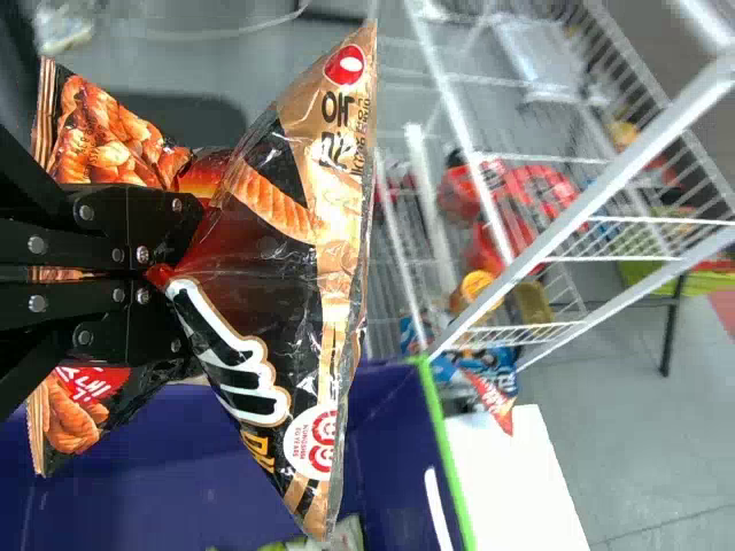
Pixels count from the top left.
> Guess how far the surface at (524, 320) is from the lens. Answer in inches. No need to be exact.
About 31 in
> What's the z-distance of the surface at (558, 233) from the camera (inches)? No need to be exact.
About 17 in
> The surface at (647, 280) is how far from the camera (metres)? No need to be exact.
About 0.64 m
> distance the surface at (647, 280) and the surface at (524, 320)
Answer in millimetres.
About 214 mm
